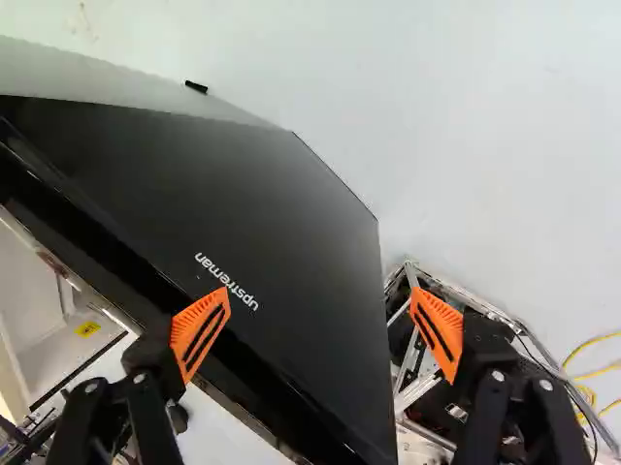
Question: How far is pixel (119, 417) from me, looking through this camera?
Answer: 10.6 centimetres

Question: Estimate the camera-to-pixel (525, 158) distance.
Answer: 72.6 centimetres

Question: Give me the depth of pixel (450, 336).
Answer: 12.6 centimetres

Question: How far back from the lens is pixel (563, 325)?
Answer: 89.0 centimetres

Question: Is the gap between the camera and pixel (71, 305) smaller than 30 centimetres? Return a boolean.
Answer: False

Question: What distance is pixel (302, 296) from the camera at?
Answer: 27.3 centimetres

